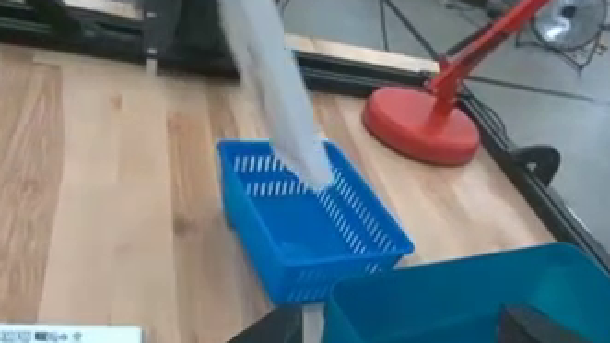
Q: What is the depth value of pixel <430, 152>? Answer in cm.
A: 69 cm
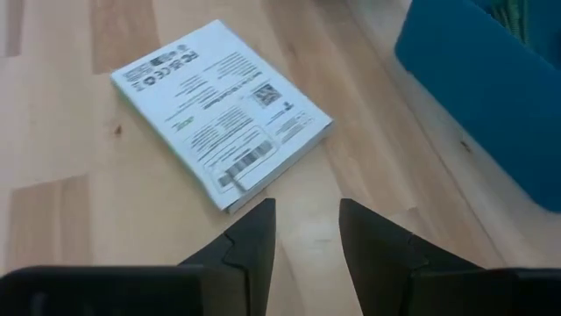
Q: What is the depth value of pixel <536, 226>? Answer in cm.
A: 18 cm
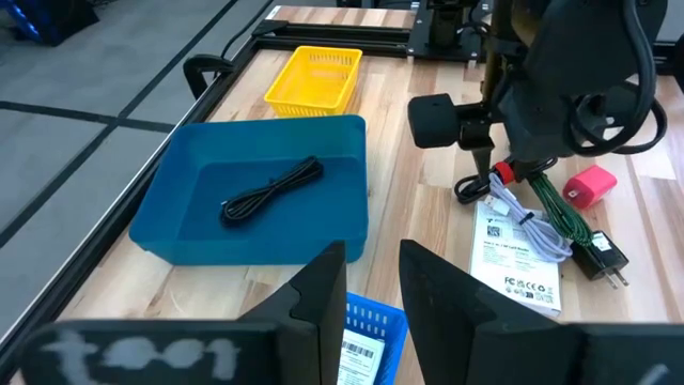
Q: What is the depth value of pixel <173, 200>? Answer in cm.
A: 44 cm
